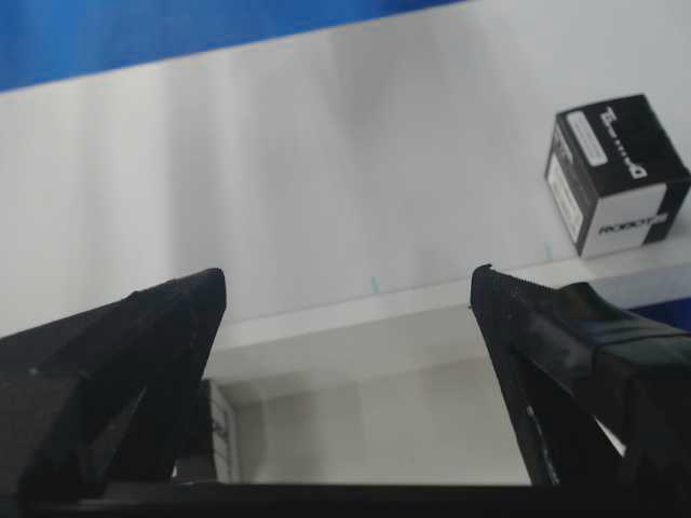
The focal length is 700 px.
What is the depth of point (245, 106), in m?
0.466
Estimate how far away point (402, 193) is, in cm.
41.3
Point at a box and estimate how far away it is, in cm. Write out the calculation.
Location: (618, 175)
Opposite edges: (595, 104), (639, 245)
Span in pixels = sqrt((639 - 595)^2 + (245 - 104)^2) = 148 px
True span ≈ 7.7 cm
Distance = focal length * true span / span in pixels = 700 * 7.7 / 148 = 36.4 cm
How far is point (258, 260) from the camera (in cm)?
40.1
